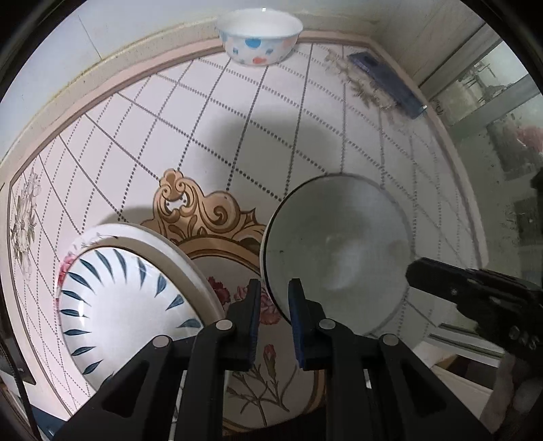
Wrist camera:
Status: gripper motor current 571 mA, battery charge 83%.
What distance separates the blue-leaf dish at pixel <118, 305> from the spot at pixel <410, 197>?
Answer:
14 in
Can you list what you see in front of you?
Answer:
I see a metal container, plates including one with blue leaf marks, a small white cup or bowl with a decorated rim, a dark blue object and a patterned tabletop.
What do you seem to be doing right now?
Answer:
I seem to be gripping or reaching for a round metal container on a patterned table.
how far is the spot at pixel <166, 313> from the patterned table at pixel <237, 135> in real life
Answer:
8 in
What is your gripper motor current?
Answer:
571 mA
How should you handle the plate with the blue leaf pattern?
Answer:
Hold it gently by the rim and keep it level, since it could chip or break if dropped.
